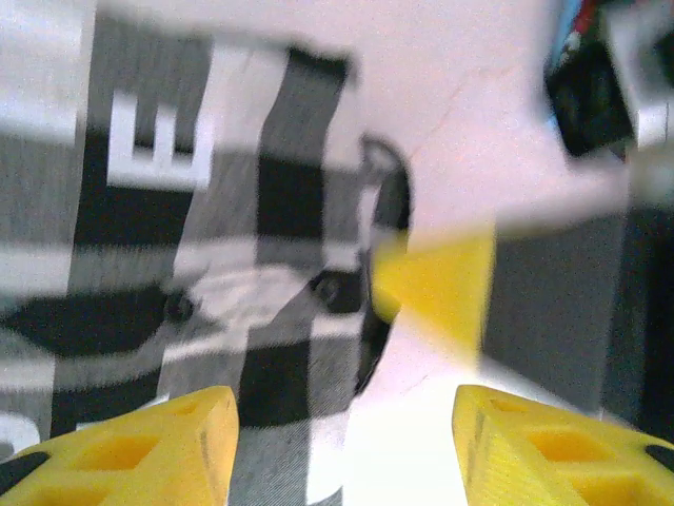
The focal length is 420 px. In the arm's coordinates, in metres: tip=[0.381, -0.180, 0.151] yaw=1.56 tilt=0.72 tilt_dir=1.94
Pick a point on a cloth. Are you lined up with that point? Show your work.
Cloth: pixel (193, 220)
Where the gripper would land if it went straight down: (199, 308)
Error right in the image ≈ 0.001 m
Error up in the image ≈ 0.034 m
Image right, in the arm's axes = (cos(yaw), sin(yaw)) = (cos(1.56), sin(1.56)) = (0.011, 1.000)
Image up, in the arm's axes = (-sin(yaw), cos(yaw)) = (-1.000, 0.011)
Move = error right * image right + error up * image up = 0.001 * (0.011, 1.000) + 0.034 * (-1.000, 0.011) = (-0.034, 0.001) m
Goal = tip + move = (0.381, -0.180) + (-0.034, 0.001) = (0.347, -0.179) m
Length of the move = sqrt((-0.034)^2 + 0.001^2) = 0.034 m
Lined up (within 0.02 m)? 0.034 >= 0.02, so no
